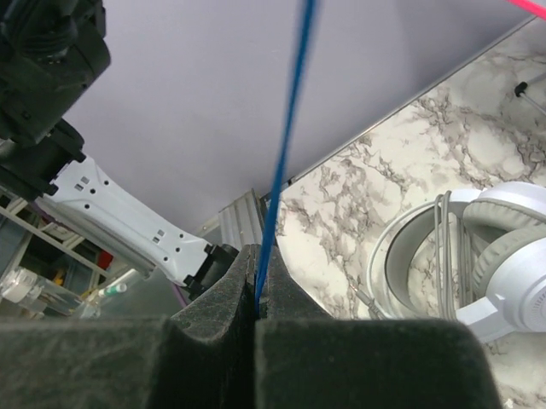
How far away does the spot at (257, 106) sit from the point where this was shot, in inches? I'd say 27.2 inches.
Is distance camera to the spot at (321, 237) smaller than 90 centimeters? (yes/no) yes
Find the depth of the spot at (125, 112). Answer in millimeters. I'd estimate 655 millimeters.
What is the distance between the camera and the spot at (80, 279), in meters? About 2.615 meters from the camera.
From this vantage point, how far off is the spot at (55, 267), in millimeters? Looks like 2810 millimeters.
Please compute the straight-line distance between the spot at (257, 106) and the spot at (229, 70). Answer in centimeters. That's roughly 8.3 centimeters.
